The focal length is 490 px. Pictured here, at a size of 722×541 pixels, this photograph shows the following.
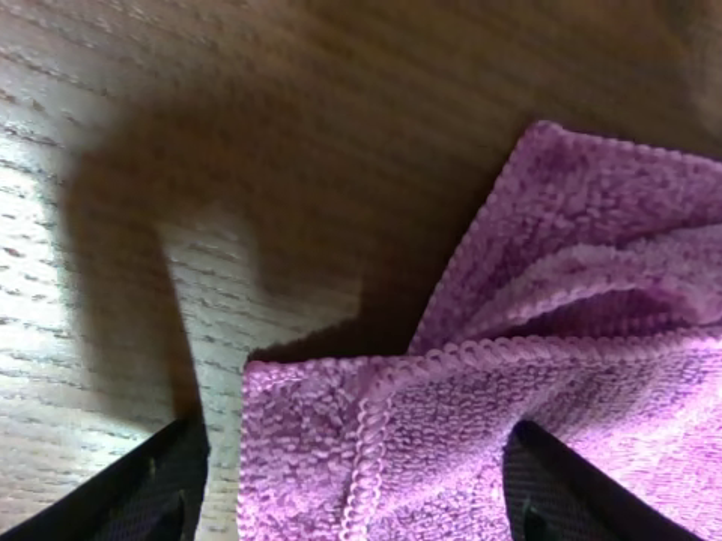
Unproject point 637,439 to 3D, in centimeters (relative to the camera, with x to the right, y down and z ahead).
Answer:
(5.9, 3.7, 10.6)

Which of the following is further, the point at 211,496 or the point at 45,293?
the point at 211,496

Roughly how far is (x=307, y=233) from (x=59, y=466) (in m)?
0.066

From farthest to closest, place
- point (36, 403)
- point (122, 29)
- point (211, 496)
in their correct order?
point (211, 496) > point (36, 403) > point (122, 29)

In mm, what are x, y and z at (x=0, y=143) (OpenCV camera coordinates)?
(-49, -17, 65)

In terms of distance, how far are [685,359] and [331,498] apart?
2.85 inches

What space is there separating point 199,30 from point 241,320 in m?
0.047

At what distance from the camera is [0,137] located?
0.065 metres

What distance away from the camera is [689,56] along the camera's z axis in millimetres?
88

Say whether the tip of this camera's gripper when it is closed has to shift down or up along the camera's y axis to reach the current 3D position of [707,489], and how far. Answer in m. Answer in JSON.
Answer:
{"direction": "down", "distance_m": 0.019}

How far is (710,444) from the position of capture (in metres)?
0.113

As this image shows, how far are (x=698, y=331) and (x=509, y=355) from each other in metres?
0.037

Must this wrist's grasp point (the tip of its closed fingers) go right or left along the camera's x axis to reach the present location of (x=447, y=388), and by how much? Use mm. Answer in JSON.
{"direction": "right", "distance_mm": 18}

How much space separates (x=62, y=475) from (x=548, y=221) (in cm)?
10.3

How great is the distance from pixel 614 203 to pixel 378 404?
5.5 centimetres

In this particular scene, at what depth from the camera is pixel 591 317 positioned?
0.288 feet

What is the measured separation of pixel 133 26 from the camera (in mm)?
64

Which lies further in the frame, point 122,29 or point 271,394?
point 271,394

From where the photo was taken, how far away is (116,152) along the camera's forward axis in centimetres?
7.0

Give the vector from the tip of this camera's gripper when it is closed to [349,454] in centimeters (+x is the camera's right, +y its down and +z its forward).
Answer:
(0.1, 0.1, -0.3)

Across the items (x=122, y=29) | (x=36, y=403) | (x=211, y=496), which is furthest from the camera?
(x=211, y=496)

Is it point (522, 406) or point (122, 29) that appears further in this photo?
point (522, 406)

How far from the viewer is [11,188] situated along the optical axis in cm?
6.8

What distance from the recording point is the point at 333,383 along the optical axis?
0.090 m

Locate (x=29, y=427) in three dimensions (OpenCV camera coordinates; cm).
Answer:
(-6.0, 2.8, 8.5)

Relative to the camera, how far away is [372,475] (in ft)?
0.302

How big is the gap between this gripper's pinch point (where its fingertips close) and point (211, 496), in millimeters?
34
